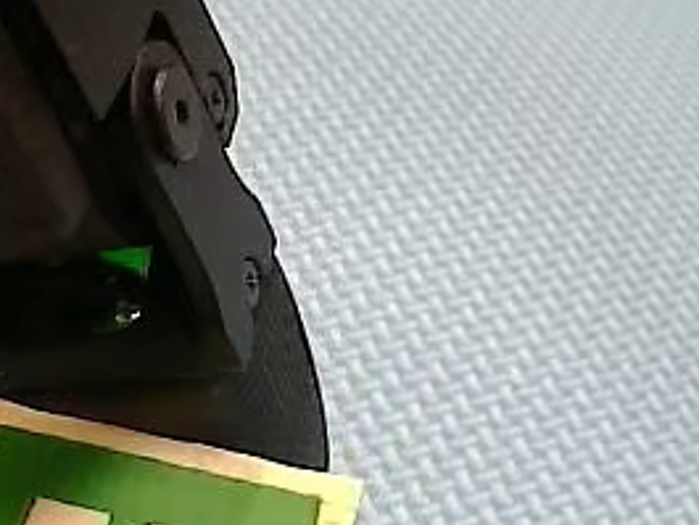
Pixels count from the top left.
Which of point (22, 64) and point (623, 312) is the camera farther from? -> point (623, 312)
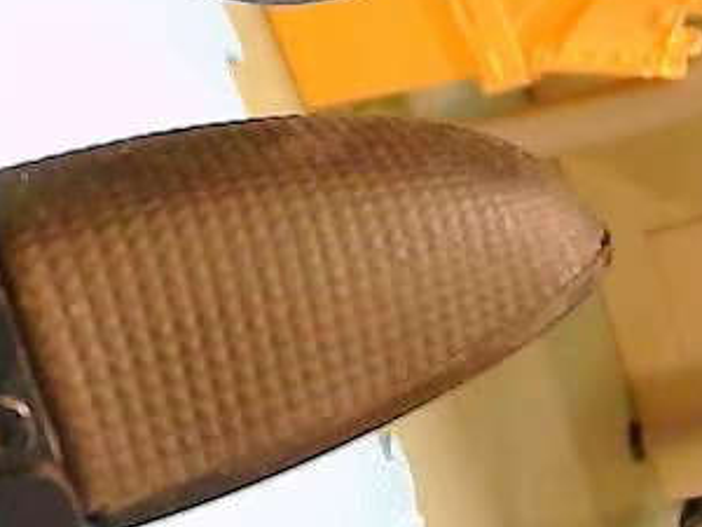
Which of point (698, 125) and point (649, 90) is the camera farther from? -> point (698, 125)
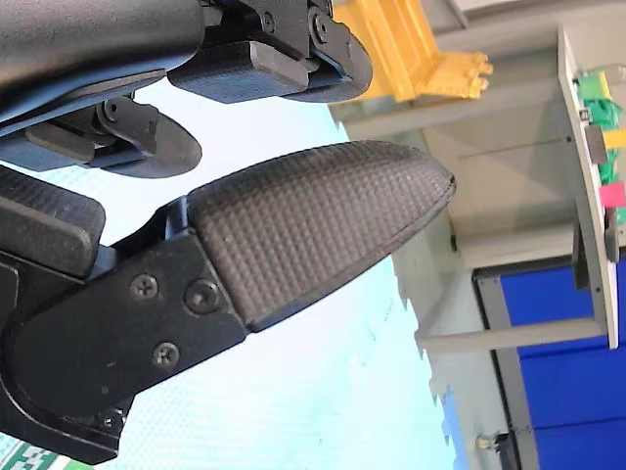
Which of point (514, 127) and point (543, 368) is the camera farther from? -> point (543, 368)
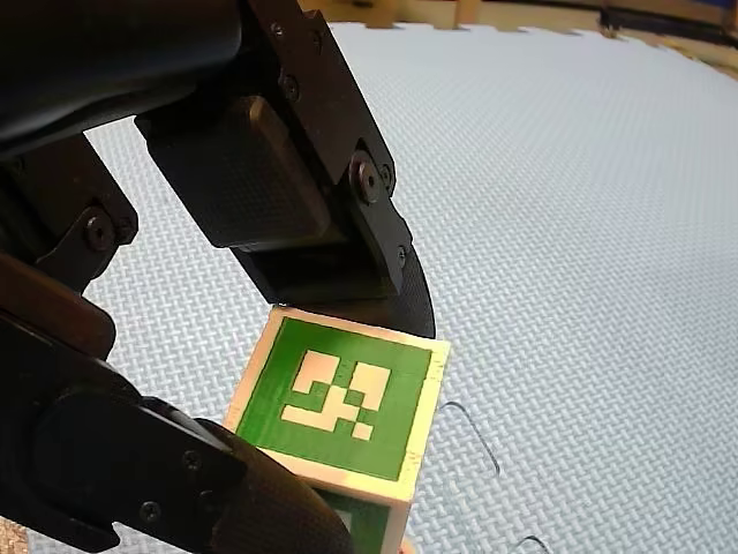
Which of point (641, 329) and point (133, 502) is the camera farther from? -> point (641, 329)
